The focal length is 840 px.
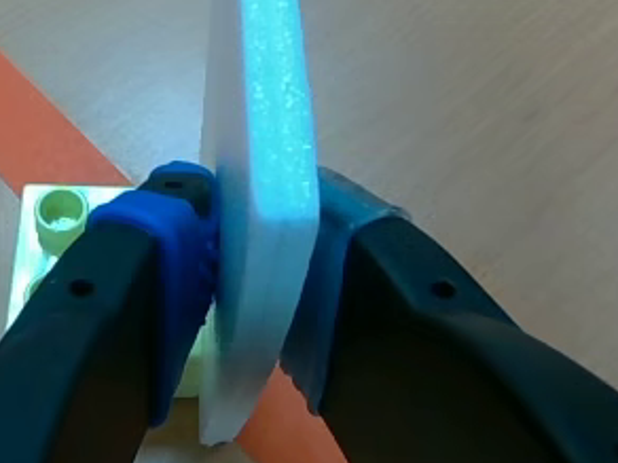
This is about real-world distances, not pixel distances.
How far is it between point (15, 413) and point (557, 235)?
12.8 centimetres

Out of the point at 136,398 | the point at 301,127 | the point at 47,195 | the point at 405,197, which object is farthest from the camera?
the point at 405,197

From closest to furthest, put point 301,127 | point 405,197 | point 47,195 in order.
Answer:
point 301,127, point 47,195, point 405,197

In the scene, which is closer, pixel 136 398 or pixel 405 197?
pixel 136 398

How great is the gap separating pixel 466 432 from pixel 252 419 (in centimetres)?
7.4

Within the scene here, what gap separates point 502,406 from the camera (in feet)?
0.248

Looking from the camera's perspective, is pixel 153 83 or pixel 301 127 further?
pixel 153 83

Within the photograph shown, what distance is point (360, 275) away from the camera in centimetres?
9.7

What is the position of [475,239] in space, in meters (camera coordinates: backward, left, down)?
(-0.171, -0.032, 0.001)

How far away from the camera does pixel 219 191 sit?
112 mm

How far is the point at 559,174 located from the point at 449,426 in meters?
0.109

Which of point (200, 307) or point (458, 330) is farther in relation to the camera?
point (200, 307)

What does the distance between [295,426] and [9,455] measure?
0.291ft

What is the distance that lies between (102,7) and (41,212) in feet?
0.219

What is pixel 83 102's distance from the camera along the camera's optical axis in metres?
0.180

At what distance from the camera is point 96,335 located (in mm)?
81

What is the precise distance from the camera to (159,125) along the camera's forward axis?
0.588ft

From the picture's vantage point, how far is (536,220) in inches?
6.89

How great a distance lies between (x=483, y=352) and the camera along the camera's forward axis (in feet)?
0.262

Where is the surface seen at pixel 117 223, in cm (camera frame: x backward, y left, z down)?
(-10.1, 2.4, -0.1)

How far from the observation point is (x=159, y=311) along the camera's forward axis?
103mm

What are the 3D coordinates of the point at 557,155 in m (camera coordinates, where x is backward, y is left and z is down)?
(-0.184, -0.051, -0.016)

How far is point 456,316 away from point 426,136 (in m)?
0.103
